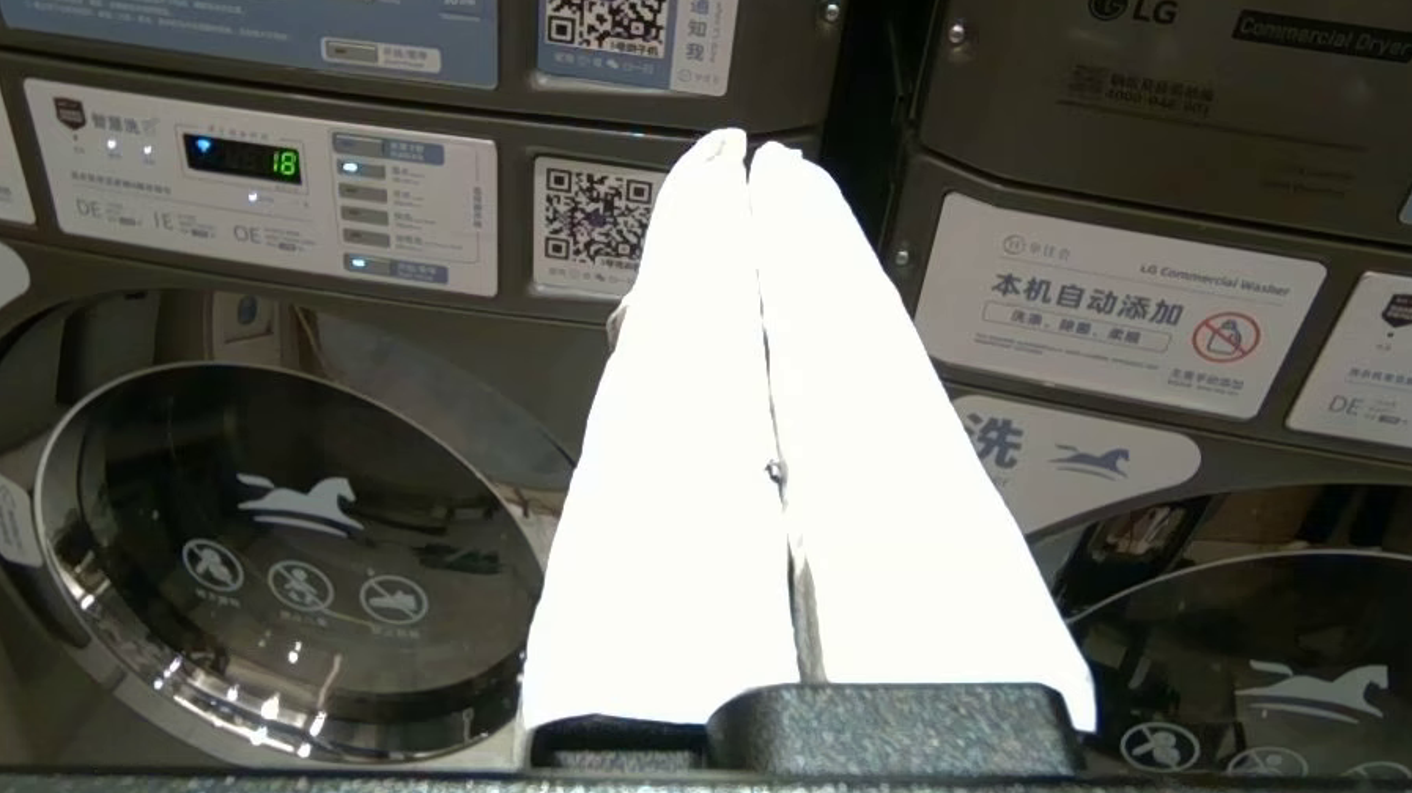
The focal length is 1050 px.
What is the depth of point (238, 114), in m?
0.574
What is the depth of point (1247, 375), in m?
0.561
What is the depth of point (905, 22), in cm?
55.2
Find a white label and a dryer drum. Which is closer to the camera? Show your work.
White label: at (1068, 304), depth ~ 56.2 cm
Dryer drum: at (292, 559), depth ~ 80.1 cm
Compare the depths: 56.2 < 80.1
Answer: white label
